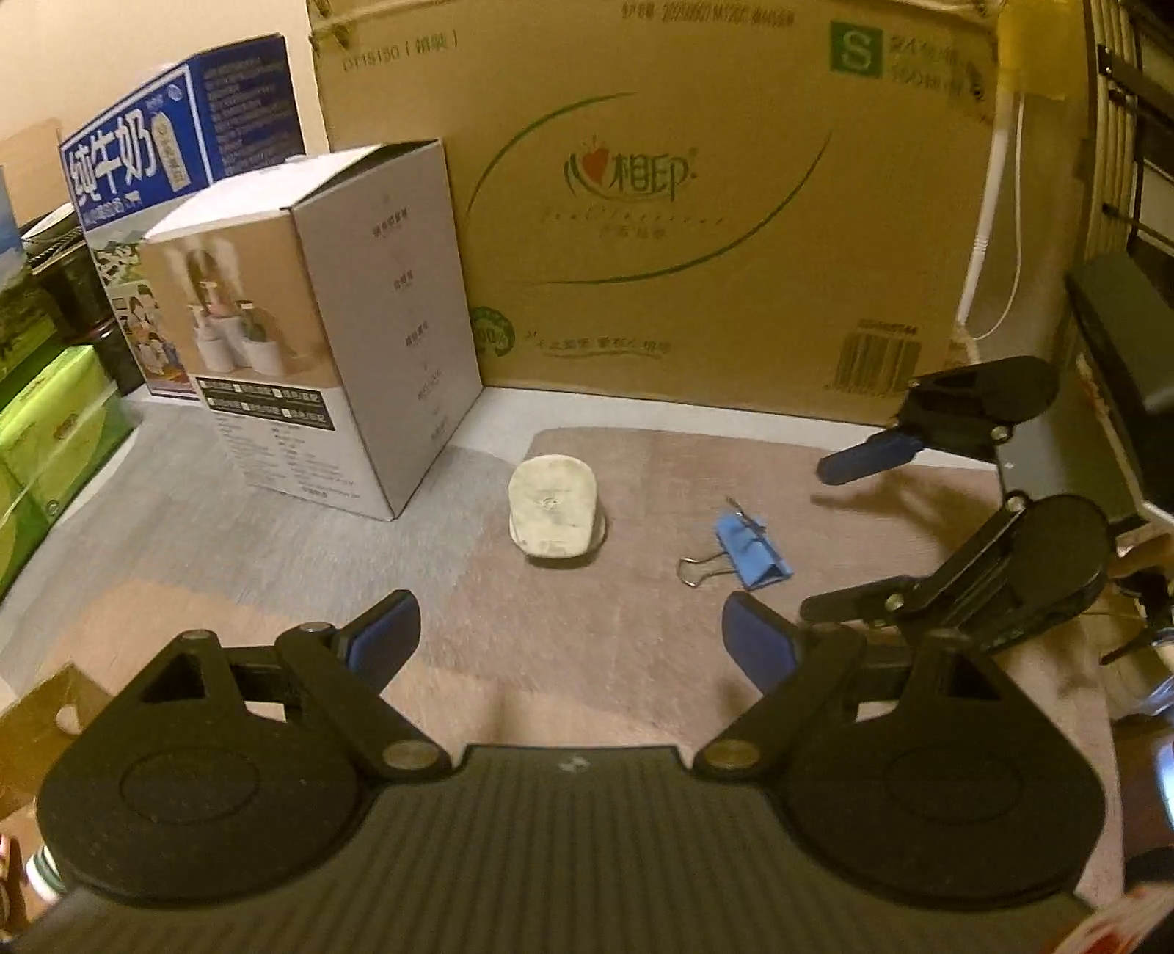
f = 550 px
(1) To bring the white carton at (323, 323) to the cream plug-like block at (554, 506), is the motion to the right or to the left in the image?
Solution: right
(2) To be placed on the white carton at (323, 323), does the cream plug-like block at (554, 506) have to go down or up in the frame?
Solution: up
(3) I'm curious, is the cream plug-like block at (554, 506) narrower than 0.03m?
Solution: no
